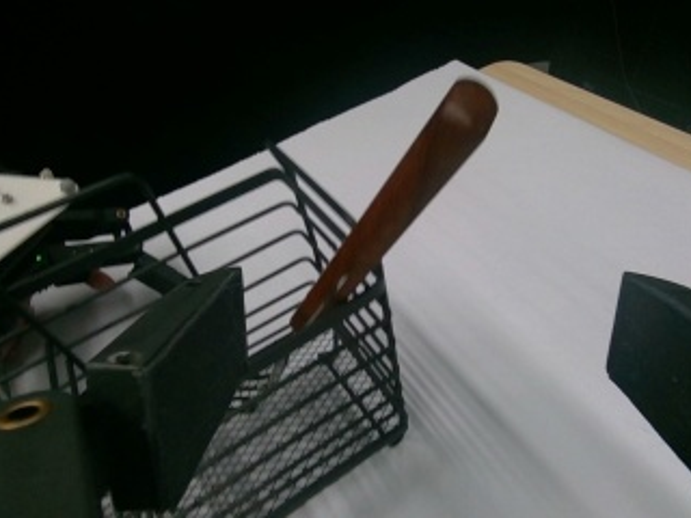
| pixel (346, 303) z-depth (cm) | 14 |
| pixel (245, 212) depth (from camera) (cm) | 38 |
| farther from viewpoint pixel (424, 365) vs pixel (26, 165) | pixel (26, 165) |
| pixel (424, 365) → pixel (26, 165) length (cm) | 90 |
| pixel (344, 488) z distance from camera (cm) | 22 |
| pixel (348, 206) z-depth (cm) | 36 |
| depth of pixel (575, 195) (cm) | 33 |
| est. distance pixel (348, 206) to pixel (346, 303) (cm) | 23 |
